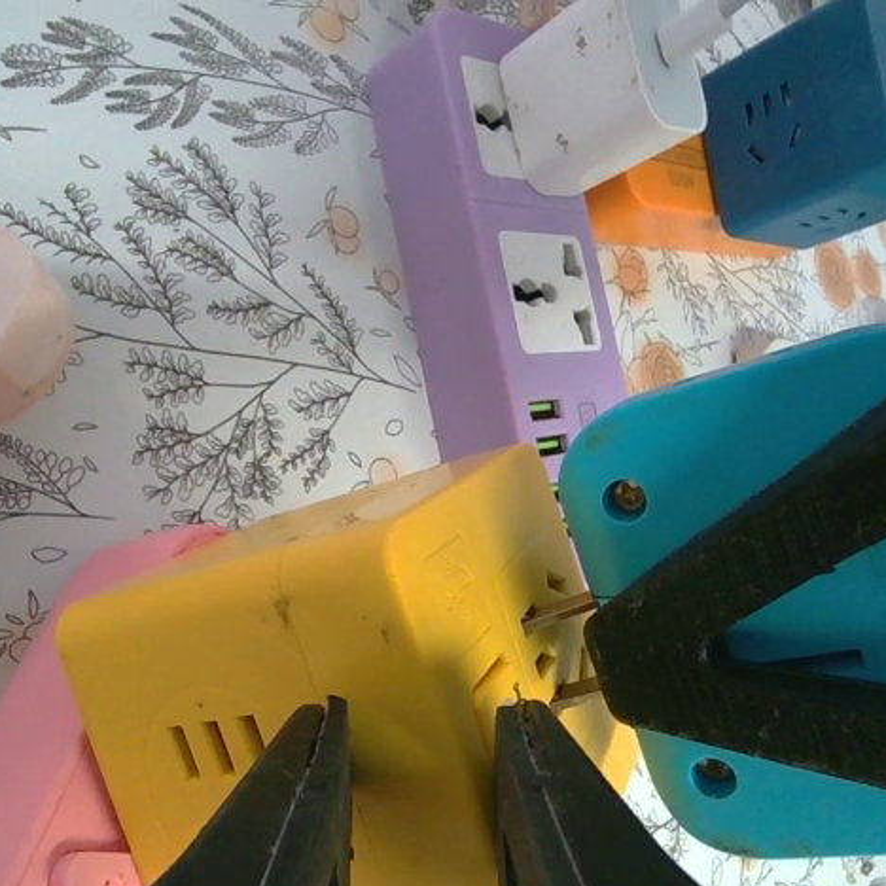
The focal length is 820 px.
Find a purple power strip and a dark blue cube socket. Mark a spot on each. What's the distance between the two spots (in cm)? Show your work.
Purple power strip: at (459, 207), depth ≈ 21.5 cm
Dark blue cube socket: at (833, 141), depth ≈ 25.2 cm
Difference across the image ≈ 12.3 cm
Depth difference = 25.2 − 21.5 = 3.7 cm
Distance = √(difference across the image² + depth difference²) = √(12.3² + 3.7²) = 12.8 cm
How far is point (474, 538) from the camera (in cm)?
10.8
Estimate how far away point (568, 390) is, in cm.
22.2
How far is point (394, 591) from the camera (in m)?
0.09
